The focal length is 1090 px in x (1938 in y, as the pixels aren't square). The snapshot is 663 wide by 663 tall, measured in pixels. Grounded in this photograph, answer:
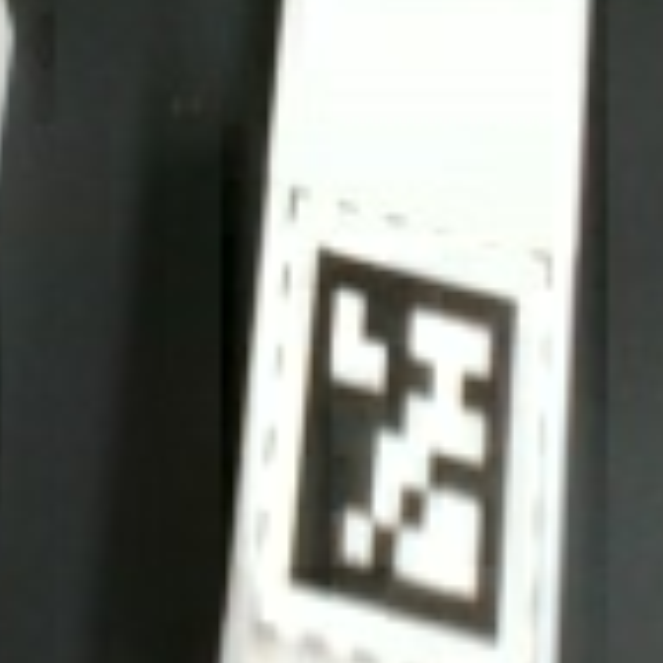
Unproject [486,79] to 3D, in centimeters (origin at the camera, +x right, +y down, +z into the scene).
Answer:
(1.6, -1.5, 11.6)

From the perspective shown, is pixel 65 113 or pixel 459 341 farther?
pixel 65 113

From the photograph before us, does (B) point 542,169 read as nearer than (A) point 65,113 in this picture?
Yes

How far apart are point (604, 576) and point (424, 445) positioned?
4.0cm

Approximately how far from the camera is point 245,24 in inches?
5.81

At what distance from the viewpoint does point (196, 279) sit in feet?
0.458

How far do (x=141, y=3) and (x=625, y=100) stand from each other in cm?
6.5

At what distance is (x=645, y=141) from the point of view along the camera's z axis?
15.0cm

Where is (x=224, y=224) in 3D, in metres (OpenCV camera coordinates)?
(-0.014, -0.008, 0.142)

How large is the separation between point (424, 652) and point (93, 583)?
46 millimetres

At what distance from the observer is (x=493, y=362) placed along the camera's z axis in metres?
0.110

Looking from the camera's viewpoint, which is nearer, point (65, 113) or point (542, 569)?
point (542, 569)

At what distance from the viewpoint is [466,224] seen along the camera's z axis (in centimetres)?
11.2

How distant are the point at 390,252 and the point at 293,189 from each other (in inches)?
0.41

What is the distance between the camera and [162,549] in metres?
0.132

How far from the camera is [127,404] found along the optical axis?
135 millimetres

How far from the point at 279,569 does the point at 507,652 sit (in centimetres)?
2.2

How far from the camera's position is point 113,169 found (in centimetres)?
14.1

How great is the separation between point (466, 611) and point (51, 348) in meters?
0.059

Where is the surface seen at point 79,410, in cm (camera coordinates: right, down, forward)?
(-3.2, 0.6, 13.4)

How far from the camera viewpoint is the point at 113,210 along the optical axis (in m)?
0.140
